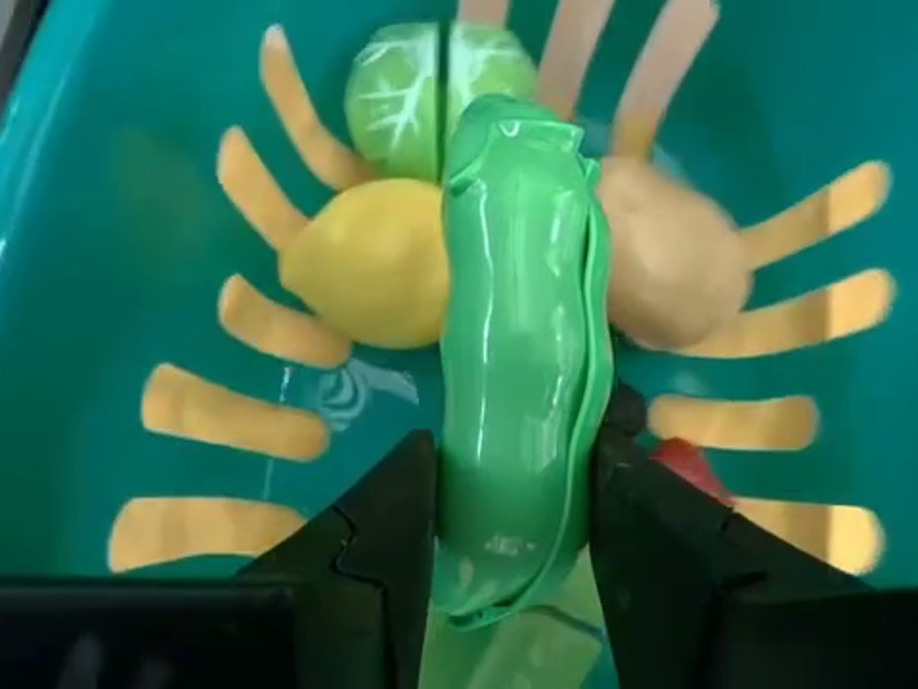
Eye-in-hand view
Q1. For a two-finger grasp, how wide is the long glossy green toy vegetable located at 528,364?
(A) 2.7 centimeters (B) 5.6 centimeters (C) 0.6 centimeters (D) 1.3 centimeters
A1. A

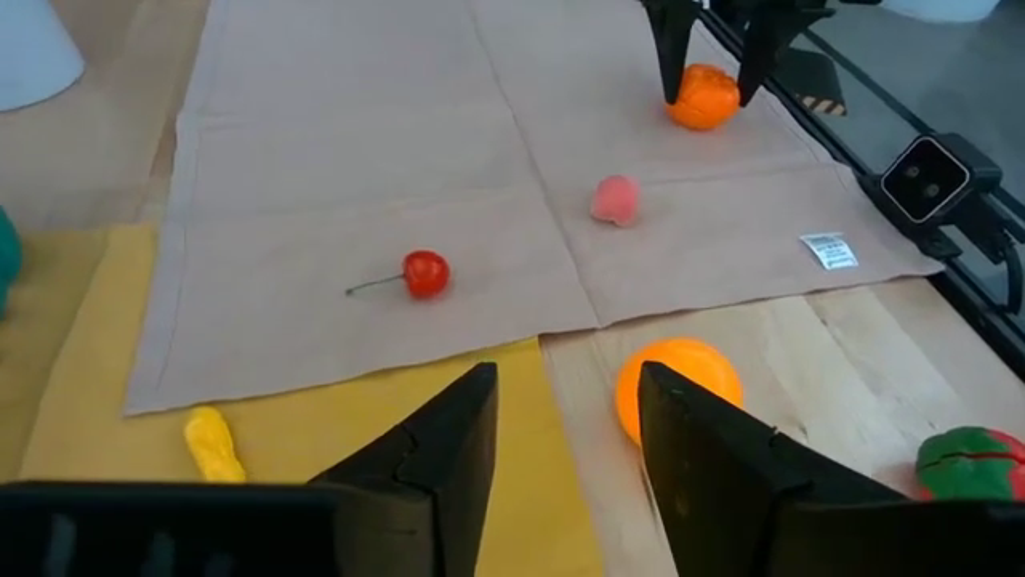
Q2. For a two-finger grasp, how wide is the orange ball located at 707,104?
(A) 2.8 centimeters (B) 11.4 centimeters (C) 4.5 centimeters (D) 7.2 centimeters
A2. C

